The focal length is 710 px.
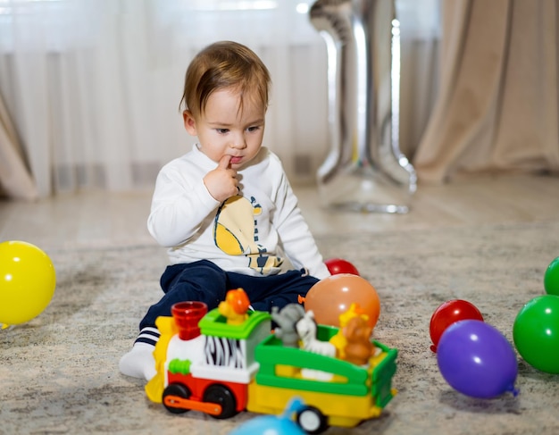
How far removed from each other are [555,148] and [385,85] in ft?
3.24

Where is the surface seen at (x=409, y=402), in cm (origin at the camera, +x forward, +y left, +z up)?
(108, -20, -28)

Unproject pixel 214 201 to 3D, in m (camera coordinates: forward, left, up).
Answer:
(1.26, 0.12, 0.03)

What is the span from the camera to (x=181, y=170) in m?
1.36

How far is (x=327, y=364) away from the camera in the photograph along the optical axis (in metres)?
0.95

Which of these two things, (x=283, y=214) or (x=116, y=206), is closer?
(x=283, y=214)

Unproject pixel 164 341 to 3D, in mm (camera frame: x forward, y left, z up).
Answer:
(1073, 174, -189)

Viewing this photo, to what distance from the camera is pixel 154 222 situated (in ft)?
4.25

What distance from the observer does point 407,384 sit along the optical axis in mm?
1138

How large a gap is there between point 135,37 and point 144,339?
1842 millimetres

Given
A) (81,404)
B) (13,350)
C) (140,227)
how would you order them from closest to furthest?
(81,404), (13,350), (140,227)

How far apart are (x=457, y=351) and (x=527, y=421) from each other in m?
0.14

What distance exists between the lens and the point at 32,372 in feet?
4.02

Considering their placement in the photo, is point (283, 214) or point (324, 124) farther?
point (324, 124)

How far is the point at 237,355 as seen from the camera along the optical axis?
3.28 ft

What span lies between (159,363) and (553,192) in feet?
6.76

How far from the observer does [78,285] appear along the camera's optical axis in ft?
5.70

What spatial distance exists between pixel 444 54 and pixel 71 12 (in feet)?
4.94

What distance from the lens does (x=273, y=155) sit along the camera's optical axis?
146 cm

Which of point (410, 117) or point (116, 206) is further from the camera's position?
point (410, 117)

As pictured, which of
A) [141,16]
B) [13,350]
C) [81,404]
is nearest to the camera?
[81,404]

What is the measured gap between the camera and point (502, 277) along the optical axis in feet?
5.63

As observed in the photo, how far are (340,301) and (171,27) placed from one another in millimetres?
1936
